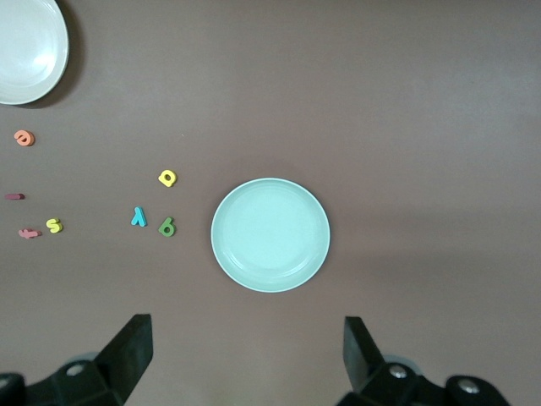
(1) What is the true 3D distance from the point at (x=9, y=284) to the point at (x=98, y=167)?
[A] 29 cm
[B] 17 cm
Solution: [A]
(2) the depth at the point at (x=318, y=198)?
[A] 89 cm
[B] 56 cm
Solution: [B]
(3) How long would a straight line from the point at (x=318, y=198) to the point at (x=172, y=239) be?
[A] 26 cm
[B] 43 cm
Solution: [A]
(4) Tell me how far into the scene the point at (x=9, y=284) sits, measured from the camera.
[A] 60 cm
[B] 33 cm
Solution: [A]
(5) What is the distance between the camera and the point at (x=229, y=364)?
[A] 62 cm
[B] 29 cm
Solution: [A]
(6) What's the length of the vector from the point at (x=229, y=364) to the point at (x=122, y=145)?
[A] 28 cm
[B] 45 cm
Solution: [B]
